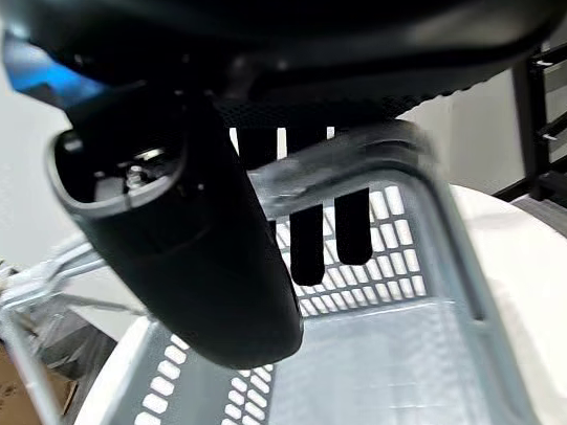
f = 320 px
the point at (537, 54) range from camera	25.3 in
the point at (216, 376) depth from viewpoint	12.0 in
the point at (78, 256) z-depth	6.2 in
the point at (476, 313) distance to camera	4.8 in
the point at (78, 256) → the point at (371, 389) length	12.2 in
